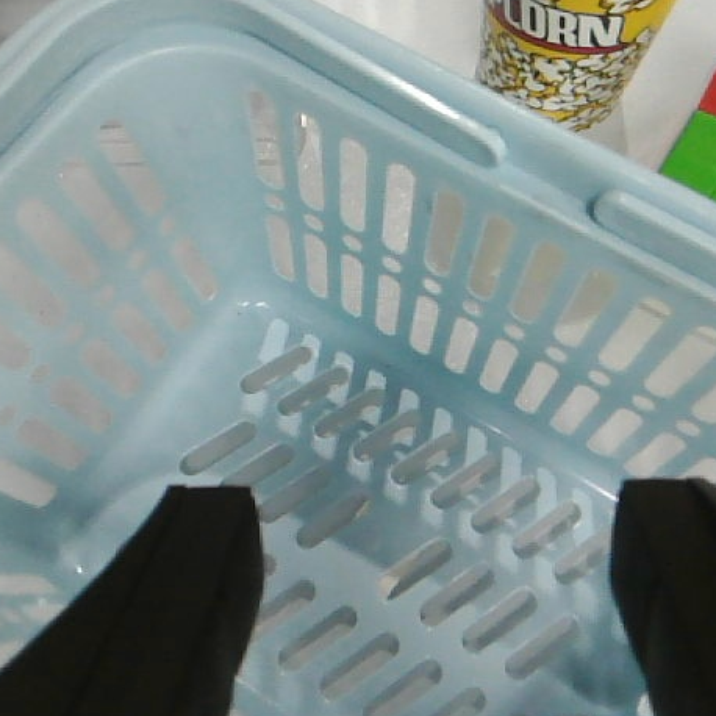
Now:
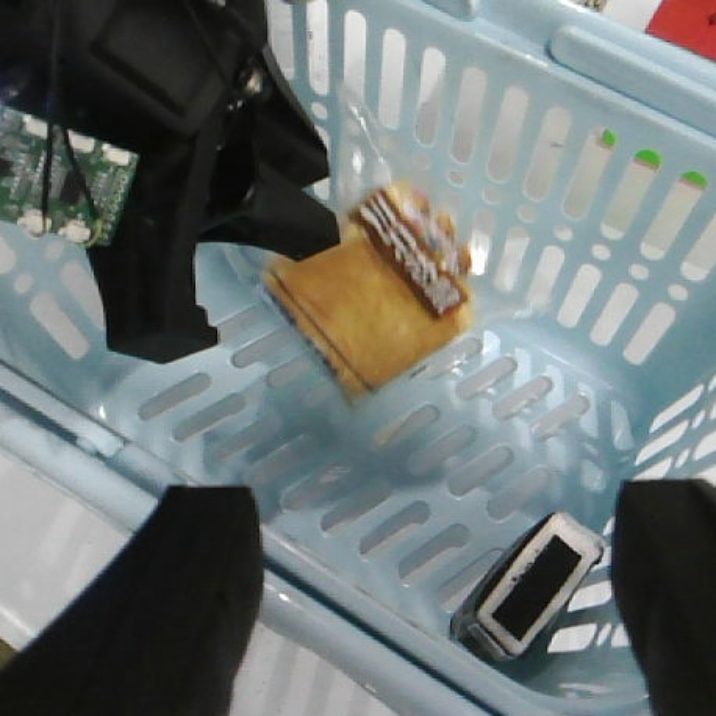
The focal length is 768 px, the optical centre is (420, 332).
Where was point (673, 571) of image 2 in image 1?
on the gripper
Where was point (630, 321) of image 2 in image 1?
[674, 465]
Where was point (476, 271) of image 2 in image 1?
[492, 390]
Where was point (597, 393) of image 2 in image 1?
hidden
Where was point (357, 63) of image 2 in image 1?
[356, 188]
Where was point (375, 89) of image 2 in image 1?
[379, 214]
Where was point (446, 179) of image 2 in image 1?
[461, 306]
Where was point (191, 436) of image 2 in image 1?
hidden
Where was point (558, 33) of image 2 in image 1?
[605, 200]
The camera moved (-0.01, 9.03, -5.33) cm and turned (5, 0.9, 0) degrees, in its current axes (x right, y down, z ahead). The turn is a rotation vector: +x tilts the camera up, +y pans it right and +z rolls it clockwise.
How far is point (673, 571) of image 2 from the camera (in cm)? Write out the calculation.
In image 1: it moves with the camera, so can't triangulate
Depth ≈ 9.2 cm
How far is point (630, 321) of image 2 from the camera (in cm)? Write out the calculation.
In image 1: (674, 465)
Lens distortion: small
Without the rotation = (674, 465) rotated by (-5, -0.9, 0) degrees = (665, 534)
Disparity in y = 534 - 321 = 213 px
Pixels from centre = 534 - 332 = 202 px
Depth = (focal length × move down - pixels from centre × move ahead) / disparity = (768 × 9.03 - 202 × (-5.33)) / 213 = (6935.04 - (-1076.66)) / 213 = 8011.7 / 213 = 37.6 cm
